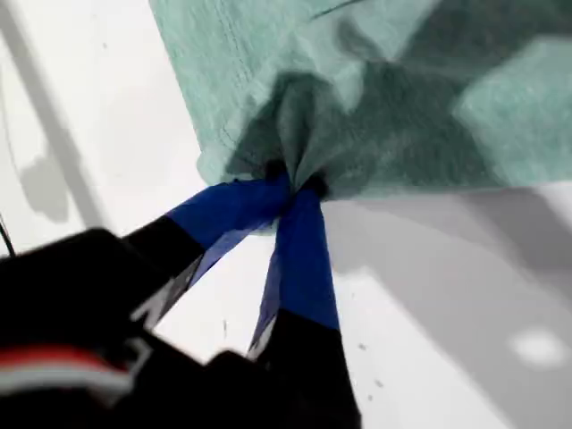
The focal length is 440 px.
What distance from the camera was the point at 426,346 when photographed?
0.140 meters

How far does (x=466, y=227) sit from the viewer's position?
12.0 centimetres

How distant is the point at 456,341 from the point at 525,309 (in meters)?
0.023

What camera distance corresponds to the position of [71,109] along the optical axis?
22.9 cm

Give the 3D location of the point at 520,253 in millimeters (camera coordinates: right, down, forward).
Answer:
(61, 10, 113)

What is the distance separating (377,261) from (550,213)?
50mm

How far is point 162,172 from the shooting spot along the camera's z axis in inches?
7.77

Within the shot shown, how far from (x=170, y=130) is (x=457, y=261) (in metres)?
0.123

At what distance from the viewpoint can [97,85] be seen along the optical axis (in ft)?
0.675

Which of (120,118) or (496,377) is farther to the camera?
(120,118)

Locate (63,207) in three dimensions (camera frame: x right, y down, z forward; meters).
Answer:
(-0.140, -0.004, 0.281)

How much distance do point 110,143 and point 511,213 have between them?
179 millimetres

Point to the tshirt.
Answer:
(358,98)

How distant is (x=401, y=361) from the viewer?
0.487ft

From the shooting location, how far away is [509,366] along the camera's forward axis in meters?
0.124

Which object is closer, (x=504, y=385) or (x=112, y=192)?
(x=504, y=385)

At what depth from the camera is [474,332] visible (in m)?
0.127

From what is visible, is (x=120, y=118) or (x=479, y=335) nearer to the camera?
(x=479, y=335)
